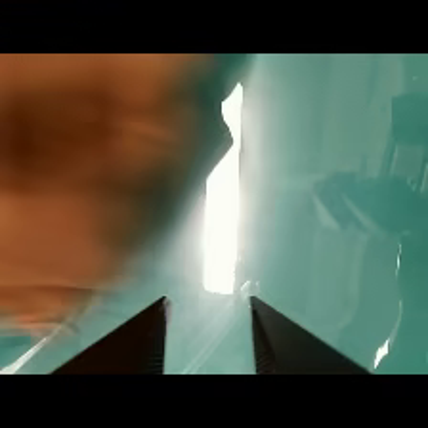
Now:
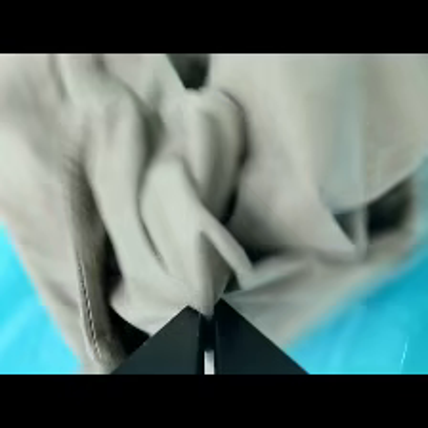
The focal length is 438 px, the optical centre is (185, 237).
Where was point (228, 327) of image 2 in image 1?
on the gripper
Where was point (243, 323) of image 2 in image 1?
on the gripper
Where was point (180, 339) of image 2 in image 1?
on the gripper
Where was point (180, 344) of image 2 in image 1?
on the gripper
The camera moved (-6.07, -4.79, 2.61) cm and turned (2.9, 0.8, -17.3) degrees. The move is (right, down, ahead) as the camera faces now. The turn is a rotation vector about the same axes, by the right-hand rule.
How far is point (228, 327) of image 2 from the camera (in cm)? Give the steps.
Match in image 1: it moves with the camera, so can't triangulate
Estimated depth ≈ 13.5 cm
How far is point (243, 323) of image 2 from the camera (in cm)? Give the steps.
Match in image 1: it moves with the camera, so can't triangulate
Estimated depth ≈ 13.6 cm
